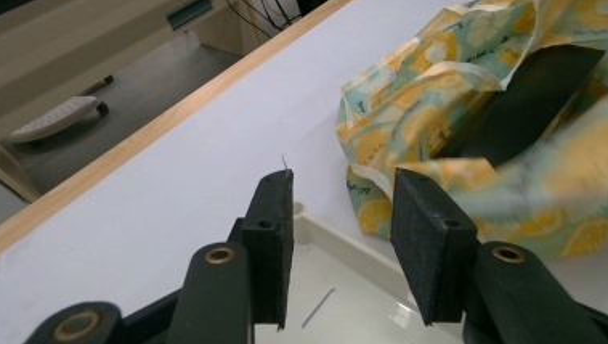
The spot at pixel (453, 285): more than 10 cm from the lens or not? Nope
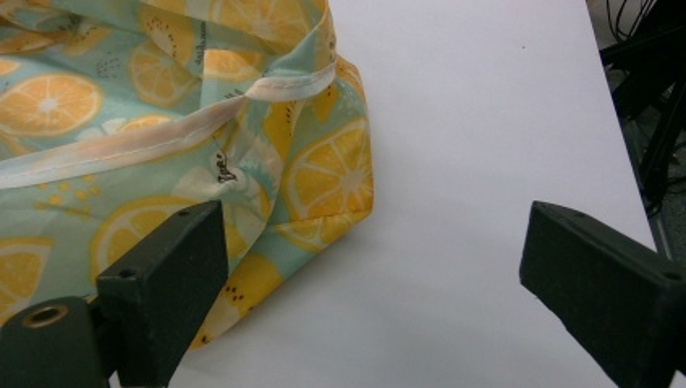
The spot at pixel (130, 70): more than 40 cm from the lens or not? Nope
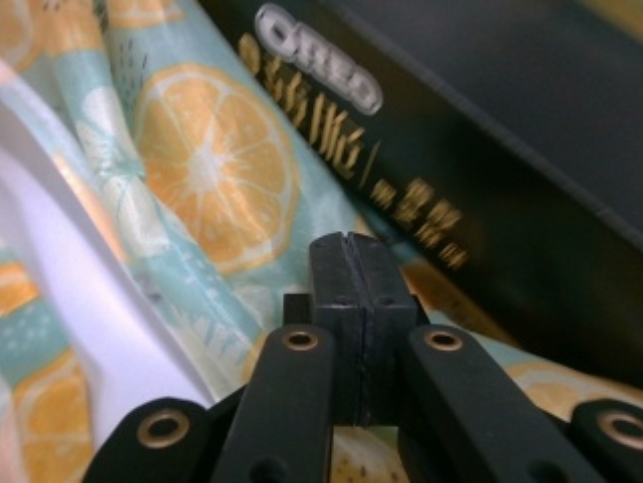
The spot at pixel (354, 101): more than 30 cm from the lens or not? Nope
